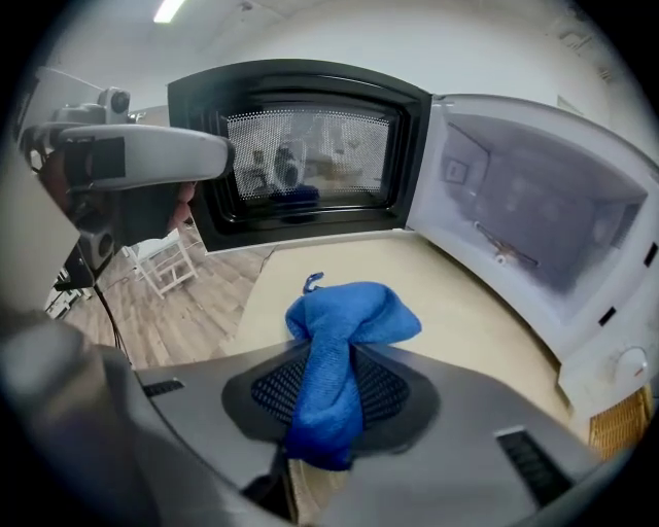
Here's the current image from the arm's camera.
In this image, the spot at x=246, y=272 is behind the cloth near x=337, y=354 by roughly 120.8 centimeters.
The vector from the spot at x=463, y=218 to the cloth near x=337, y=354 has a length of 39.9 centimeters.
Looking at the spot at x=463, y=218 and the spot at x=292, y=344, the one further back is the spot at x=463, y=218.
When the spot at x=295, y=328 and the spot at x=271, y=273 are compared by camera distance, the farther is the spot at x=271, y=273.
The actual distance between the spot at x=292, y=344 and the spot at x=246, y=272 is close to 142.0 centimeters.
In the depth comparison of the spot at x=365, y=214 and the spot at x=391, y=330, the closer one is the spot at x=391, y=330.
